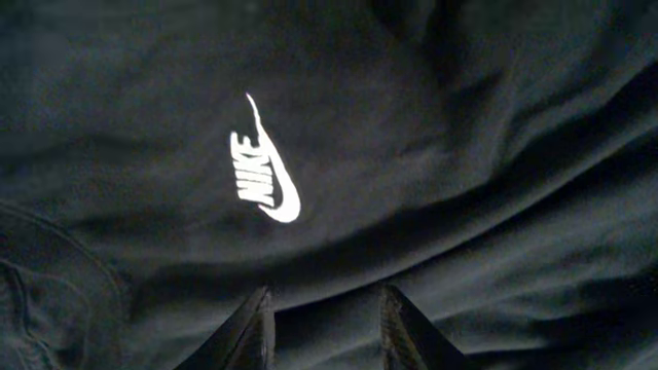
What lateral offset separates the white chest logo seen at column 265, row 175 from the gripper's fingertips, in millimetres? Left by 26 mm
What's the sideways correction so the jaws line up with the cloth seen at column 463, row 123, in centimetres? Right by 6 cm
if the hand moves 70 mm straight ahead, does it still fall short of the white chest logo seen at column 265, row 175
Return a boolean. False
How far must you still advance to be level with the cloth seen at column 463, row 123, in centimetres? 6 cm
